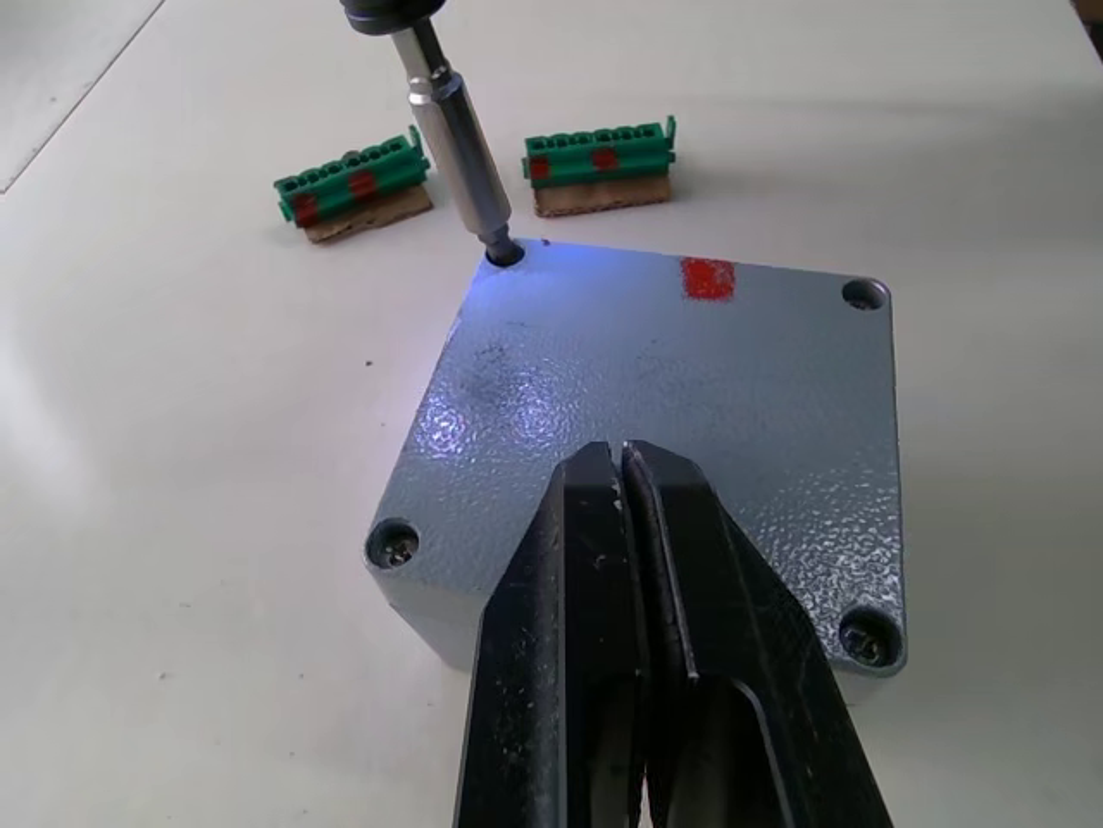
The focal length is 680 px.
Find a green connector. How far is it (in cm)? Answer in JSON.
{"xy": [319, 194], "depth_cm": 21.4}
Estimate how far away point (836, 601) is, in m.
0.10
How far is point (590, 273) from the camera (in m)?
0.13
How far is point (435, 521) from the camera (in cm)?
10.6
